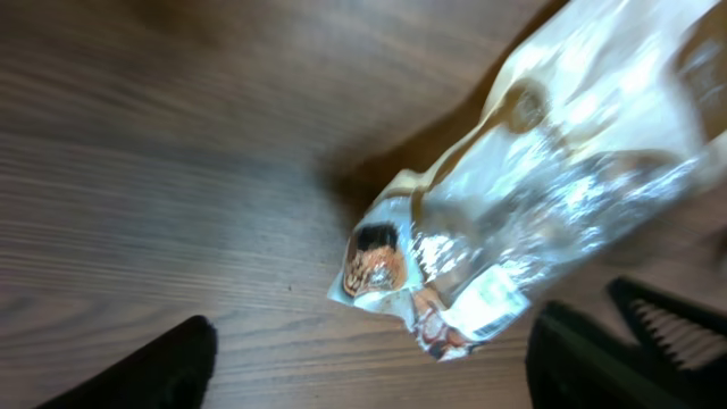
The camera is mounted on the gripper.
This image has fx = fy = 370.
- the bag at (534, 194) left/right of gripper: Right.
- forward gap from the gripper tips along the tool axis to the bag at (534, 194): 8.8 centimeters.
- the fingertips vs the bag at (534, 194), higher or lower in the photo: Lower.
